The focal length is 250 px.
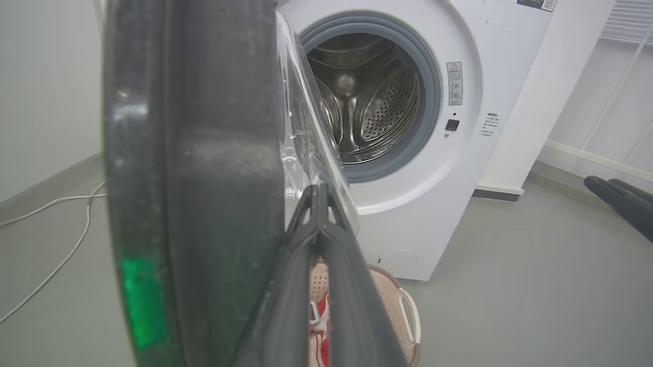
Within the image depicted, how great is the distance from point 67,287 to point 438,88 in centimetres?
99.2

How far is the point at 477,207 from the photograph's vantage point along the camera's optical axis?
45.92 inches

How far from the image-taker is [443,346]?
59.3cm

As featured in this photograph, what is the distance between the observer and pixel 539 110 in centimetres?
103.4

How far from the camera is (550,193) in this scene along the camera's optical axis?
1.388 metres

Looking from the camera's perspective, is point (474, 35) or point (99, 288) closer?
point (474, 35)

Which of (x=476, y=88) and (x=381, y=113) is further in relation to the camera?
(x=381, y=113)

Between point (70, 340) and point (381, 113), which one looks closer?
point (70, 340)

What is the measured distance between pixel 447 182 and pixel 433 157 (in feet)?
0.215

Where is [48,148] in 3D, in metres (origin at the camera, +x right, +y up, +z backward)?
(-0.974, 0.101, -0.844)

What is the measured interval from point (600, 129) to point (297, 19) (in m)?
1.906

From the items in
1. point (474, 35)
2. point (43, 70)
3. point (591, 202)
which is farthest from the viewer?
point (591, 202)

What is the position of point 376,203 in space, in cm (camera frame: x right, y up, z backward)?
(12.7, -6.5, -61.2)

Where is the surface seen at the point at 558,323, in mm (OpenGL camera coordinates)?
(666, -419, -672)

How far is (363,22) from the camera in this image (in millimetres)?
440

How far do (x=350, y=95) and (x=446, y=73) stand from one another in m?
0.431

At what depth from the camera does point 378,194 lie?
1.979 ft

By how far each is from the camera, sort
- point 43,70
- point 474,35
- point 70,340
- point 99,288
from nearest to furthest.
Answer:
point 474,35
point 70,340
point 99,288
point 43,70

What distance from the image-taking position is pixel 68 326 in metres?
0.525

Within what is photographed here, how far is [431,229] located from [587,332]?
0.563m

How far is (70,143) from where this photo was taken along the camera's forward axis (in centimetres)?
92.9

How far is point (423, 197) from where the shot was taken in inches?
22.86

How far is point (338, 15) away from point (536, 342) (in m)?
0.911
